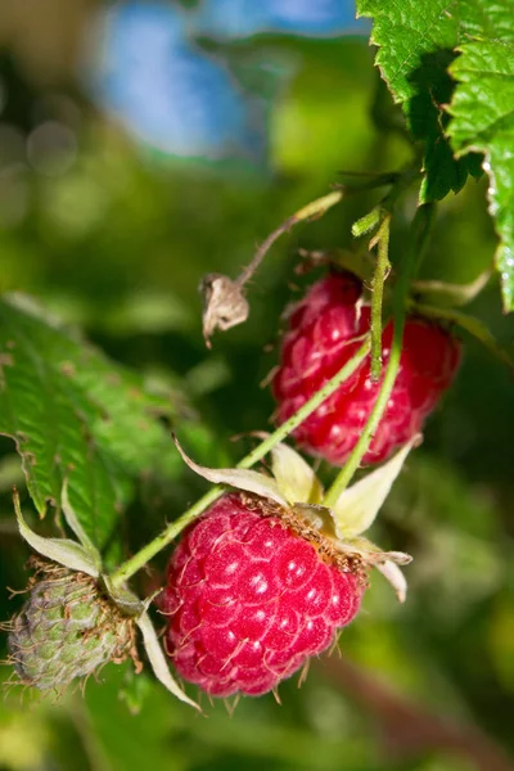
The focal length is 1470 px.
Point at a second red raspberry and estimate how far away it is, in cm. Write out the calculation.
Position in the image: (356, 397)
Opposite edges: (284, 337), (431, 410)
Apparent span = sqrt((431 - 284)^2 + (410 - 337)^2) = 164 px
Real span ≈ 1.8 cm
Distance = focal length * real span / apparent span = 1470 * 1.8 / 164 = 16.1 cm
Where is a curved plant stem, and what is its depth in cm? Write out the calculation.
Position in the image: (395, 354)
Opposite edges: (333, 505), (428, 204)
Apparent span = sqrt((428 - 333)^2 + (505 - 204)^2) = 316 px
Real span ≈ 3.2 cm
Distance = focal length * real span / apparent span = 1470 * 3.2 / 316 = 14.9 cm
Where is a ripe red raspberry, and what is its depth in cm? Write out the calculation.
Position in the image: (251, 602)
Opposite edges: (179, 673), (307, 542)
Apparent span = sqrt((307 - 179)^2 + (673 - 542)^2) = 183 px
Real span ≈ 1.8 cm
Distance = focal length * real span / apparent span = 1470 * 1.8 / 183 = 14.5 cm
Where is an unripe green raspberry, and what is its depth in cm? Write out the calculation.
Position in the image: (66, 629)
Opposite edges: (17, 672), (104, 595)
Apparent span = sqrt((104 - 17)^2 + (672 - 595)^2) = 116 px
Real span ≈ 1.1 cm
Distance = focal length * real span / apparent span = 1470 * 1.1 / 116 = 13.9 cm
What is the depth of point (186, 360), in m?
0.21
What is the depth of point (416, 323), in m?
0.16
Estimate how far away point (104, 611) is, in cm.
14.4
